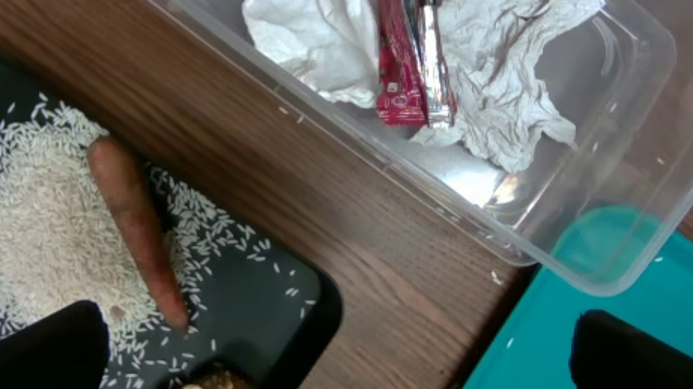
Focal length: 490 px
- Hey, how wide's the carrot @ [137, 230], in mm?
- 22 millimetres
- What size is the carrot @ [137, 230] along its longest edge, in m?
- 0.119 metres
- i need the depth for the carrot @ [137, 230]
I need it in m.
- 0.278 metres
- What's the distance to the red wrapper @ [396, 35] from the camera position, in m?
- 0.262 metres
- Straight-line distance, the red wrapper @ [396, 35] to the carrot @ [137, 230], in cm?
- 18.2 centimetres
